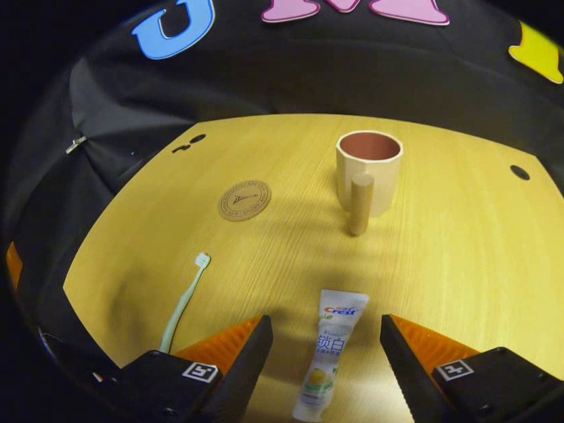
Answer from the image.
Operator: Compared with pixel [244, 83], is pixel [289, 298] closer to the camera? Answer yes or no.
Robot: yes
Operator: Camera distance of pixel [147, 240], in millimeters?
Robot: The distance between the lens and pixel [147, 240] is 336 mm.
Operator: Could you tell me how far apart pixel [355, 238] and pixel [147, 240] really are, in millimeters?
Robot: The actual distance between pixel [355, 238] and pixel [147, 240] is close to 346 mm.
Operator: At what distance from the camera does pixel [224, 348] appear, in millimeters?
Robot: Pixel [224, 348] sits 95 mm from the camera.
Operator: Checking: how far is pixel [332, 223] from my camera right now, in millimeters?
Robot: From the viewpoint of this photo, pixel [332, 223] is 269 mm away.
